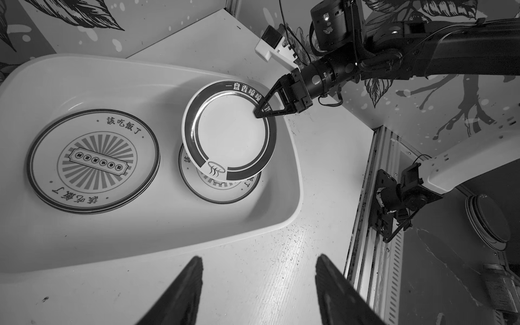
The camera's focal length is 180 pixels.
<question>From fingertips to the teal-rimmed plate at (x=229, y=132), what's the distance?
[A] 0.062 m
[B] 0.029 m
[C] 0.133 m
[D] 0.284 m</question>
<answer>[D]</answer>
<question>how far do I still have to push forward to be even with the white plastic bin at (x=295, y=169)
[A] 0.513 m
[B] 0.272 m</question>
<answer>[B]</answer>
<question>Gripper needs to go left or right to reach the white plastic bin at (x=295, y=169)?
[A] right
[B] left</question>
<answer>[A]</answer>
